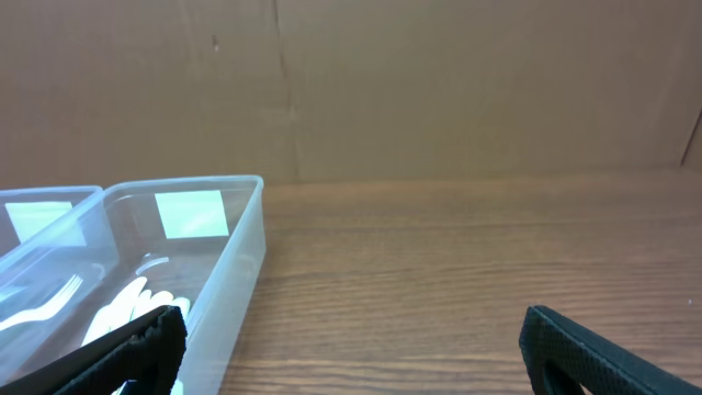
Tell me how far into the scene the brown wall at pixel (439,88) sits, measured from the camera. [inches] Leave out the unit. 22.0
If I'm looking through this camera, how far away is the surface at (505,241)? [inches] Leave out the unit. 17.2
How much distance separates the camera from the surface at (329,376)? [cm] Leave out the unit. 28.9
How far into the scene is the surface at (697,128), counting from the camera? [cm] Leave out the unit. 56.7
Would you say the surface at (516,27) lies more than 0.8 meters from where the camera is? no
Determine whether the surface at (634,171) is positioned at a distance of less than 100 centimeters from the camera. yes
